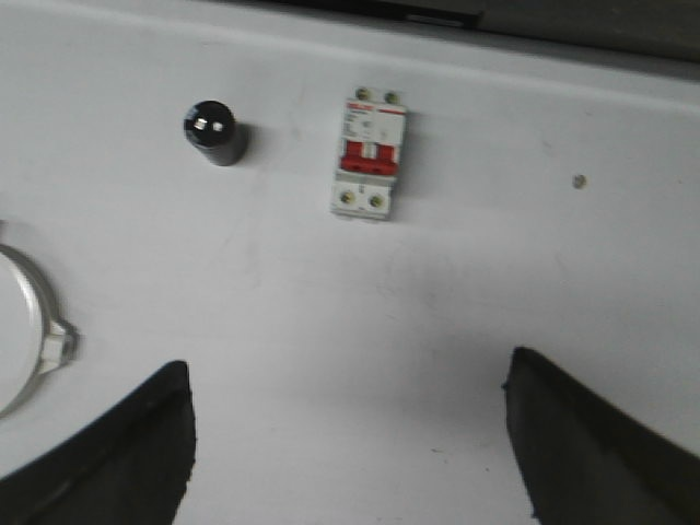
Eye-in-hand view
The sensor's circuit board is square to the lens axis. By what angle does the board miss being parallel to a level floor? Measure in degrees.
4

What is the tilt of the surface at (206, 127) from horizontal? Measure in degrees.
1

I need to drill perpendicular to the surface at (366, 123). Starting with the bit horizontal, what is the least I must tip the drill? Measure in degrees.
86

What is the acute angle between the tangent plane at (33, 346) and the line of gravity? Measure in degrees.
81

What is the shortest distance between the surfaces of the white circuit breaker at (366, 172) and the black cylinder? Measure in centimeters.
6.2

